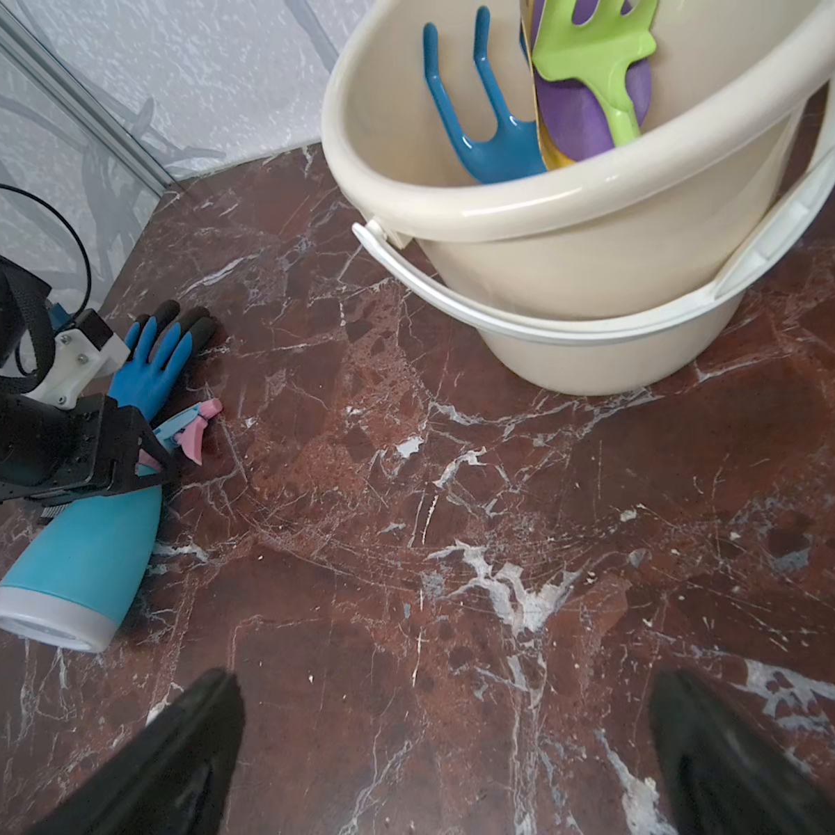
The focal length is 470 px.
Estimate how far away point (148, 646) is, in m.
0.372
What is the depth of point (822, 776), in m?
0.199
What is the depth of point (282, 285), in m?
0.496
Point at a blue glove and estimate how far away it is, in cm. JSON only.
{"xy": [141, 384], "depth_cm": 47.9}
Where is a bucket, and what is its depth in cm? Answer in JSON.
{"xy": [623, 236], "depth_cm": 17.0}
